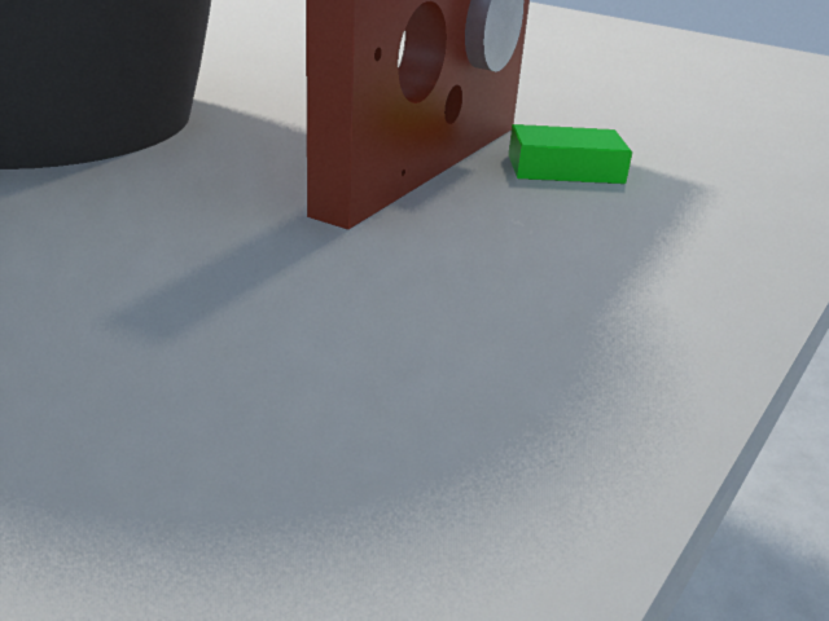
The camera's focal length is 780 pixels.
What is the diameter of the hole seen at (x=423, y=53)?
5cm

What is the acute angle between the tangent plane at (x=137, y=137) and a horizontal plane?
74°

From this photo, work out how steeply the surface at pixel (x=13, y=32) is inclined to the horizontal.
78°

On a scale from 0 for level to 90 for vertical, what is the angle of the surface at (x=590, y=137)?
0°

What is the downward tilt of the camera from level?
31°

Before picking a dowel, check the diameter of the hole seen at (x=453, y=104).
2cm

